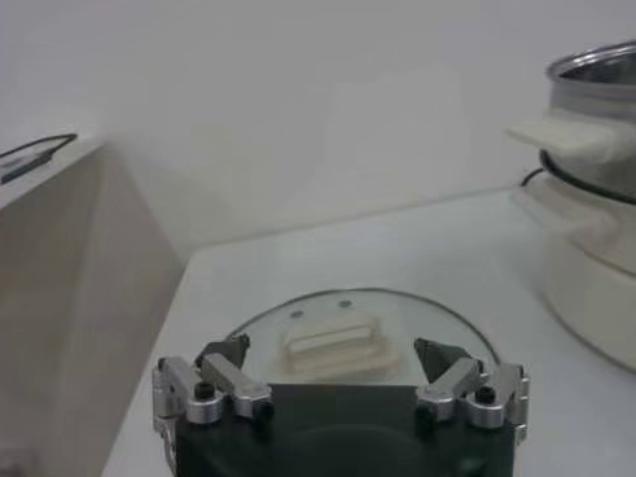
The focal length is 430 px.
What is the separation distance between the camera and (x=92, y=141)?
58.3 cm

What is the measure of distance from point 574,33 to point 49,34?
70.3cm

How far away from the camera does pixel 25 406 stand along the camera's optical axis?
2.700ft

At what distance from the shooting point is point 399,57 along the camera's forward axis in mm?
584

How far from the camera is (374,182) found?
2.171 feet

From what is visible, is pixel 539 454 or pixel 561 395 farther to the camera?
pixel 561 395

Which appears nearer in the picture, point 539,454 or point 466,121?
point 539,454

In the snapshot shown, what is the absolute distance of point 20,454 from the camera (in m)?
0.880

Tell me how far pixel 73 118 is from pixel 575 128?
2.028 feet

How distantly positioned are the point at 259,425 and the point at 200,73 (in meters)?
0.548

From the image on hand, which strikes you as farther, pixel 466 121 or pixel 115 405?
pixel 115 405

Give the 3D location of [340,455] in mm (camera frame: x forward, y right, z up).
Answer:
(123, 6, -63)

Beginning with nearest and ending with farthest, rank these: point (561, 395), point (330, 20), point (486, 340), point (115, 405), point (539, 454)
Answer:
point (539, 454) → point (561, 395) → point (486, 340) → point (330, 20) → point (115, 405)

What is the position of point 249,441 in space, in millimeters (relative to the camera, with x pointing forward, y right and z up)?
(130, -21, -62)

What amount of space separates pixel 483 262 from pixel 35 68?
0.638m

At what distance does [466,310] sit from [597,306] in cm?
12.4

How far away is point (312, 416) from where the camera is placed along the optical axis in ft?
0.468

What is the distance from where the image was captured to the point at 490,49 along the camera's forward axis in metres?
0.584

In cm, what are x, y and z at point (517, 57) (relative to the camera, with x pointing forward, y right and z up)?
(59.0, 27.7, 25.1)

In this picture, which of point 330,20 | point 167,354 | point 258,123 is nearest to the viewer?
point 167,354

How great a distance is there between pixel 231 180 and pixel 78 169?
227 mm

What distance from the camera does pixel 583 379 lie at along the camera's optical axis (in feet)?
1.110

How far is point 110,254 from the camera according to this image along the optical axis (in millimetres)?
694
